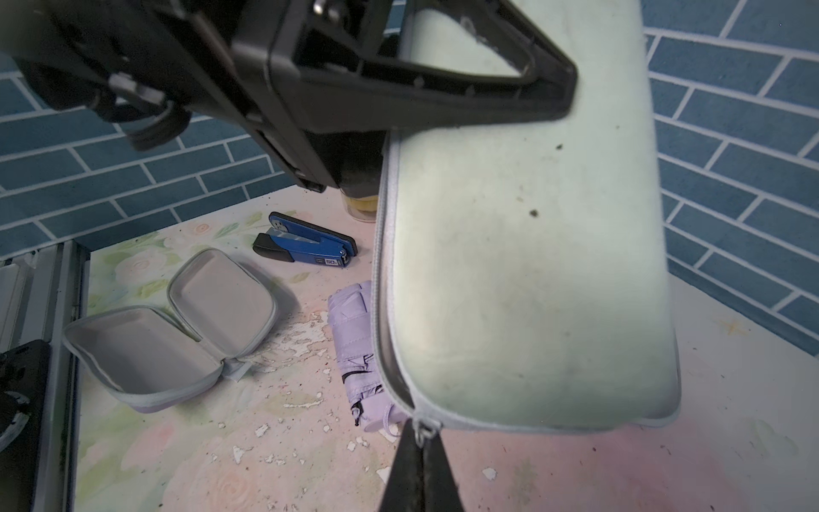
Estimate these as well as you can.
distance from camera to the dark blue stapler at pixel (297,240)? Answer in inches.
Approximately 17.3 in.
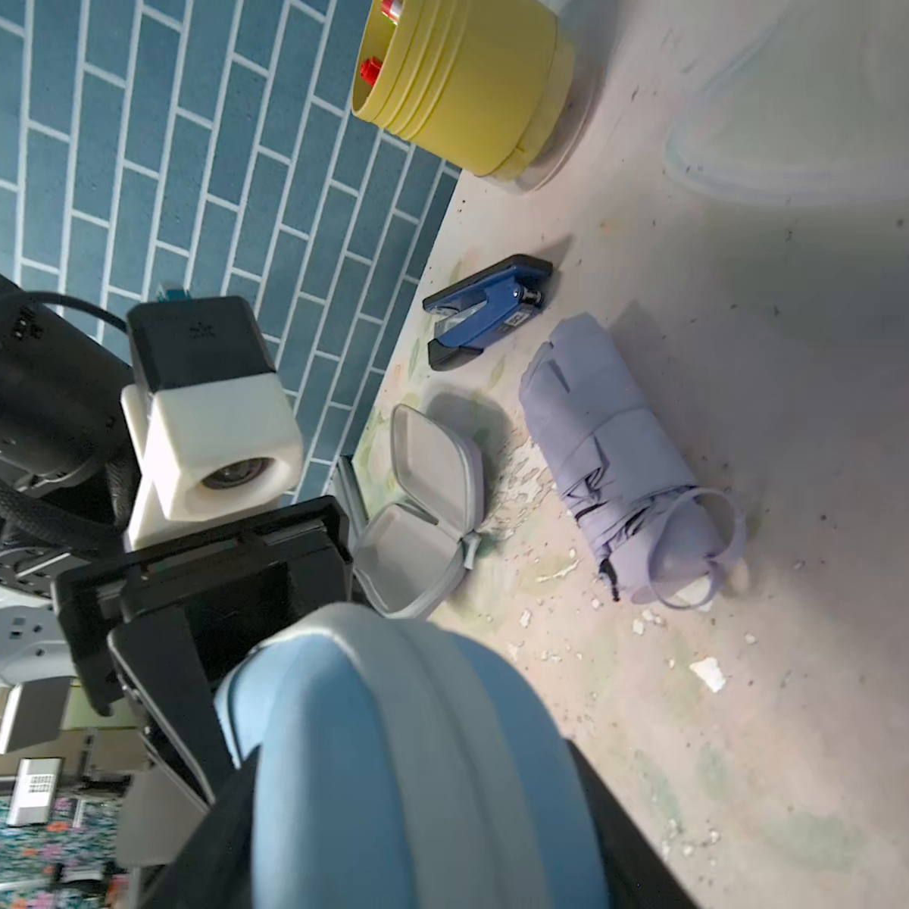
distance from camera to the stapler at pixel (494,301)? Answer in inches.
Approximately 16.2 in.
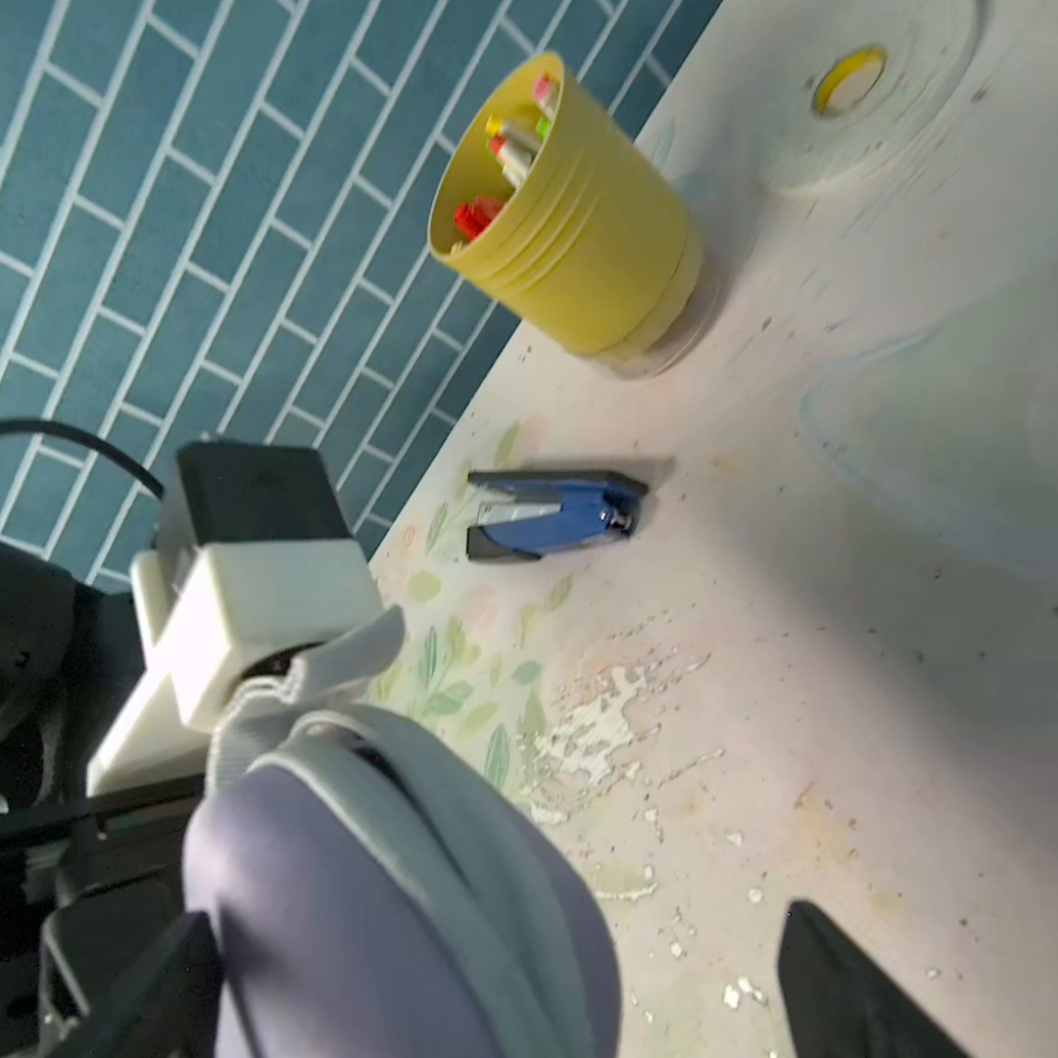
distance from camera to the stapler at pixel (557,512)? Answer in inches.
Approximately 17.8 in.
